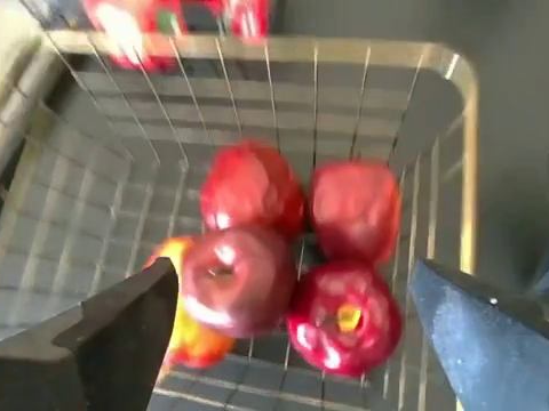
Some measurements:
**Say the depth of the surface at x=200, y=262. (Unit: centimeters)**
I'd say 19.6 centimeters.

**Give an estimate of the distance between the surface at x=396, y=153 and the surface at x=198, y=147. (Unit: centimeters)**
About 16.7 centimeters, straight-line.

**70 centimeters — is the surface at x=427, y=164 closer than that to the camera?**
yes

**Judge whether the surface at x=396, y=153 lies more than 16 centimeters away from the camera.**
yes

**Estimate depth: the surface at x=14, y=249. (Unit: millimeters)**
The depth is 325 millimeters.

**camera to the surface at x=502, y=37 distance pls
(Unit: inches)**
Approximately 12.5 inches.

